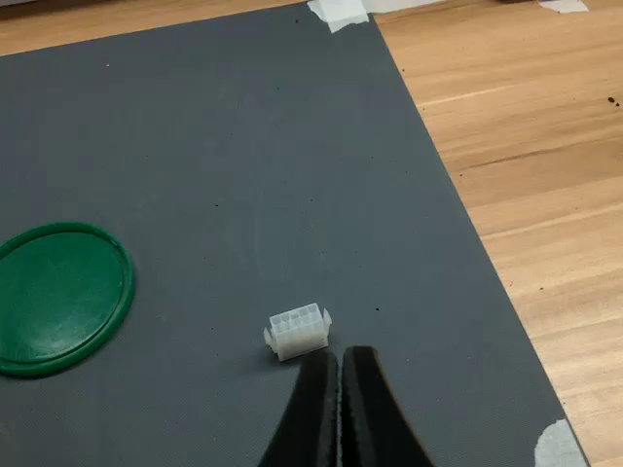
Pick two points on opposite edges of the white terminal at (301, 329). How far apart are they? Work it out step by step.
True span ≈ 3.1 cm
Opposite edges: (265, 342), (331, 320)
Span in pixels = √((331 − 265)² + (342 − 320)²) = 70 px
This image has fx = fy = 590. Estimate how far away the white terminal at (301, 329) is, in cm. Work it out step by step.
Distance = focal length × true span / span in pixels = 590 × 3.1 / 70 = 26.1 cm
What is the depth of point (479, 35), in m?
0.404
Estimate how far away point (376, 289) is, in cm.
29.0
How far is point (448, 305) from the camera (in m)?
0.282
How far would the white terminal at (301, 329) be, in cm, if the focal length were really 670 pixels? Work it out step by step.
Distance = focal length × true span / span in pixels = 670 × 3.1 / 70 = 29.7 cm
